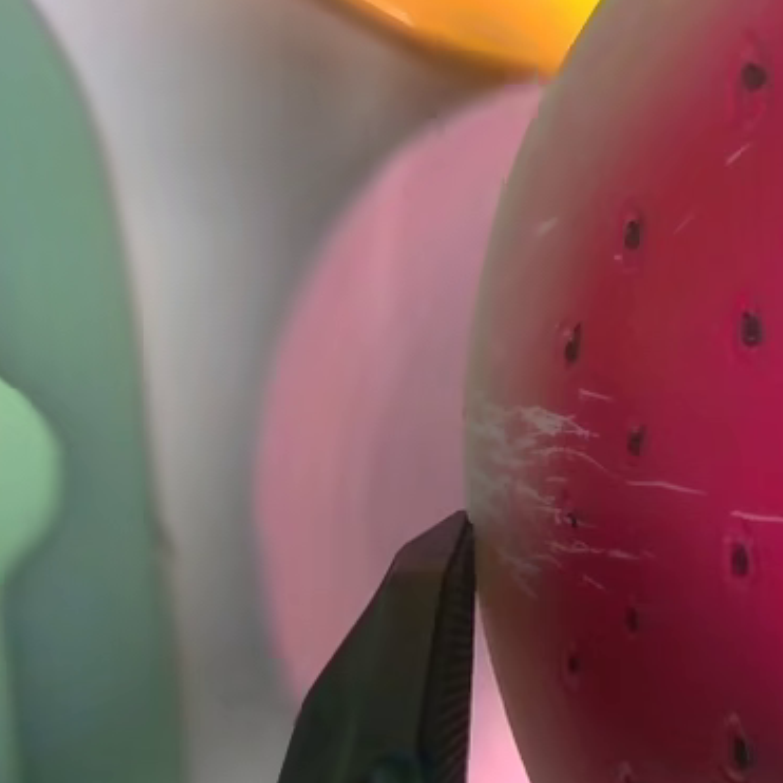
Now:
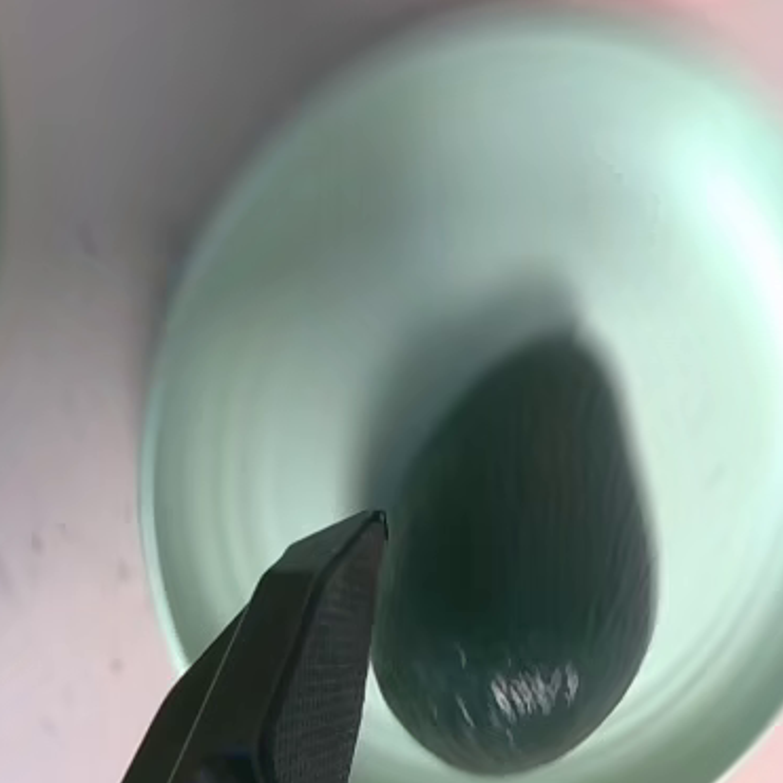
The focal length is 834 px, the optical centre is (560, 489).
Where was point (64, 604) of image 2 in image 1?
out of view
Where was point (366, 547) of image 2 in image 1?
on the gripper
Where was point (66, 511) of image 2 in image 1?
out of view
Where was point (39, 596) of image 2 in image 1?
out of view
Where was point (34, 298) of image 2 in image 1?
out of view
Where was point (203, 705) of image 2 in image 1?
on the gripper
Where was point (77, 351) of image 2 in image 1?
out of view
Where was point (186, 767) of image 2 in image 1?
on the gripper
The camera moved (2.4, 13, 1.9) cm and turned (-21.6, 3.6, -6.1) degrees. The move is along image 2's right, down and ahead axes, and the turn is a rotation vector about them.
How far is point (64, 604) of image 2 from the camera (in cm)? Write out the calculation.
In image 1: out of view, so can't triangulate
Depth ≈ 15.5 cm
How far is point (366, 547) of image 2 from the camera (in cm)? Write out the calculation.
In image 1: it moves with the camera, so can't triangulate
Depth ≈ 11.6 cm
